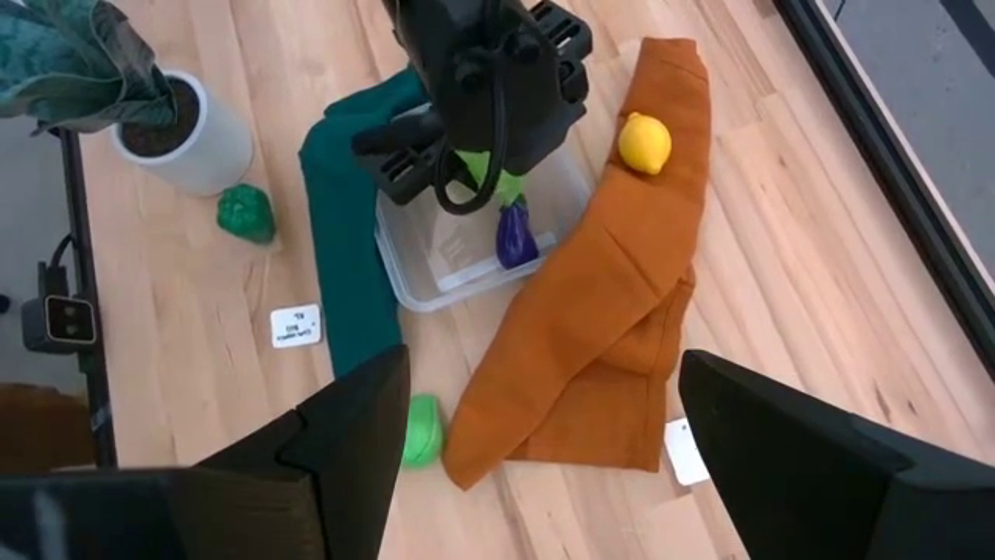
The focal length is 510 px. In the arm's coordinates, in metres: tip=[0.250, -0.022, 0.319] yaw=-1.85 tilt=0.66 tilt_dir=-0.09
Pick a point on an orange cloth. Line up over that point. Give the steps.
Orange cloth: at (607, 311)
Where the gripper would land: (560, 418)
Offset right in the image ≈ 0.038 m
Offset up in the image ≈ 0.078 m
Image right, in the arm's axes = (cos(yaw), sin(yaw)) = (cos(-1.85), sin(-1.85)) = (-0.276, -0.961)
Image up, in the arm's axes = (-sin(yaw), cos(yaw)) = (0.961, -0.276)
Move = offset right × image right + offset up × image up = 0.038 × (-0.276, -0.961) + 0.078 × (0.961, -0.276) = (0.064, -0.058) m
Target = tip + move = (0.250, -0.022) + (0.064, -0.058) = (0.314, -0.080) m
Distance to move = √(0.064² + (-0.058)²) = 0.086 m
Lined up already (within 0.02 m)? 0.086 ≥ 0.02, so no
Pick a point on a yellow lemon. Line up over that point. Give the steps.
Yellow lemon: at (645, 143)
Where the gripper would land: (560, 418)
Offset right in the image ≈ 0.081 m
Offset up in the image ≈ 0.226 m
Image right, in the arm's axes = (cos(yaw), sin(yaw)) = (cos(-1.85), sin(-1.85)) = (-0.276, -0.961)
Image up, in the arm's axes = (-sin(yaw), cos(yaw)) = (0.961, -0.276)
Move = offset right × image right + offset up × image up = 0.081 × (-0.276, -0.961) + 0.226 × (0.961, -0.276) = (0.195, -0.140) m
Target = tip + move = (0.250, -0.022) + (0.195, -0.140) = (0.445, -0.162) m
Distance to move = √(0.195² + (-0.140)²) = 0.240 m
Lined up already (within 0.02 m)? 0.240 ≥ 0.02, so no
